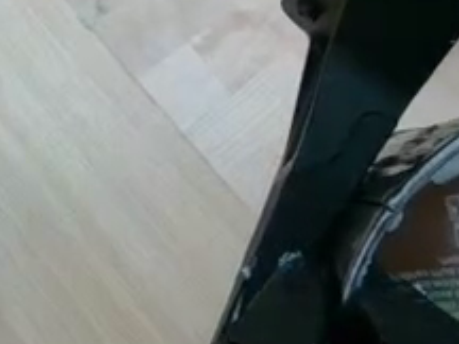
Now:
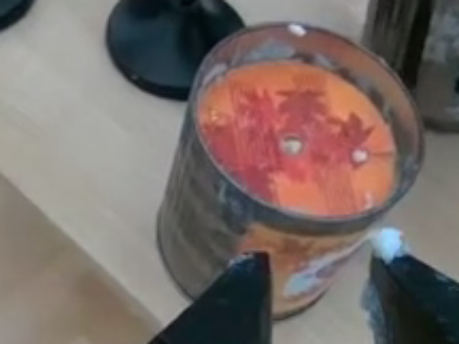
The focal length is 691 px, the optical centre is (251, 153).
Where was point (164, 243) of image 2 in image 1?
out of view
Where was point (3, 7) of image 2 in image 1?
out of view
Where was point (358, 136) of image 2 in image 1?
out of view
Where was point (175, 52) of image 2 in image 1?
out of view
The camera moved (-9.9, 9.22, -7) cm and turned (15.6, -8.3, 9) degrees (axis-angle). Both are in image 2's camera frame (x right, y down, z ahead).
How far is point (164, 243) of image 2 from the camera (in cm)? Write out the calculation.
In image 1: out of view, so can't triangulate
Depth by eye ≈ 26.2 cm
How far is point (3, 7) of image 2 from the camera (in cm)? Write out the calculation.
In image 1: out of view, so can't triangulate
Depth by eye ≈ 30.6 cm
